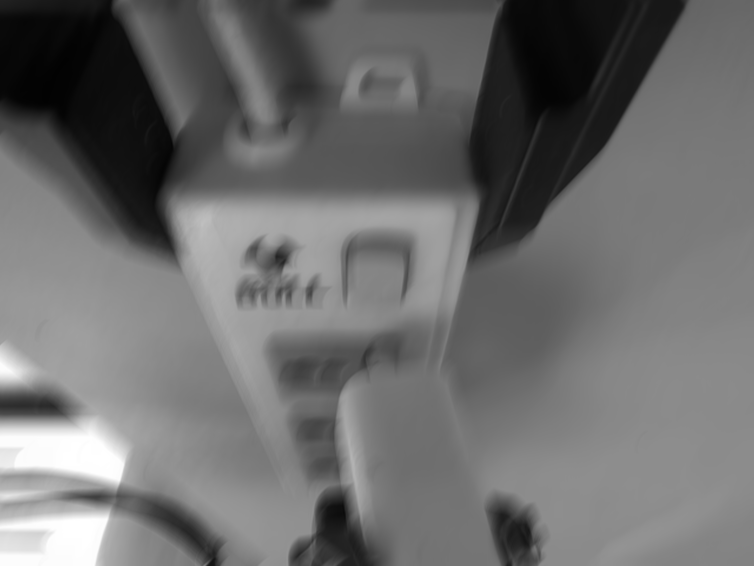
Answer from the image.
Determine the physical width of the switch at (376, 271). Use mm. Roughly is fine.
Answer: 12 mm
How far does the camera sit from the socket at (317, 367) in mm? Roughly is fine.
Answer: 127 mm
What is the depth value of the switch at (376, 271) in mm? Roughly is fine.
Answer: 91 mm
